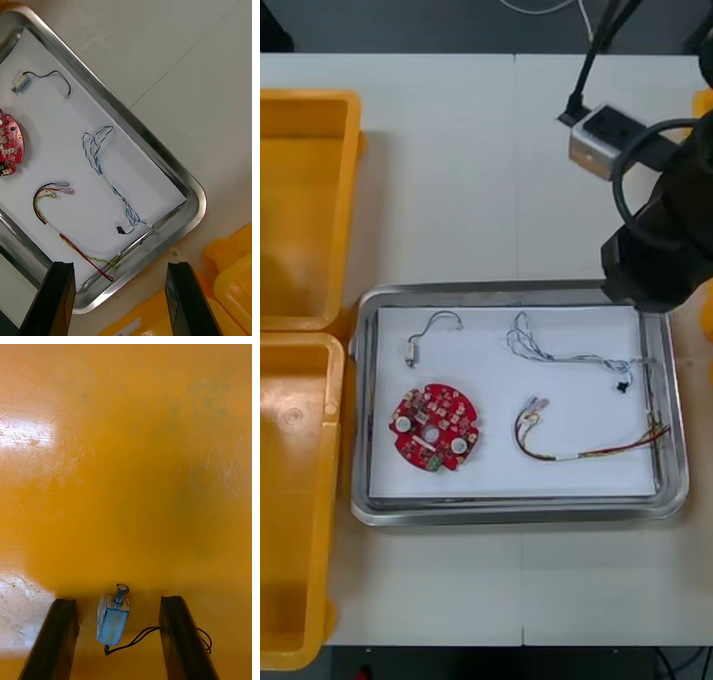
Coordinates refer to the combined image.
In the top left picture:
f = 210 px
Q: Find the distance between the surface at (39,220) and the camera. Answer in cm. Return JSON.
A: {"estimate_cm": 30.0}
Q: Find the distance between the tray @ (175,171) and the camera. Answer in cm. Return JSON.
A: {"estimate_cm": 24.1}
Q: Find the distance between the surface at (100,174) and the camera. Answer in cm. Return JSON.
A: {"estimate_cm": 28.0}
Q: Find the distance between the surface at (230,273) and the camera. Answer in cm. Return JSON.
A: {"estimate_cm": 21.7}
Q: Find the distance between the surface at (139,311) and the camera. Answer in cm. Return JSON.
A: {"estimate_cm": 29.5}
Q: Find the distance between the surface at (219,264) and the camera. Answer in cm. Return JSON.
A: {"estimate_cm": 24.6}
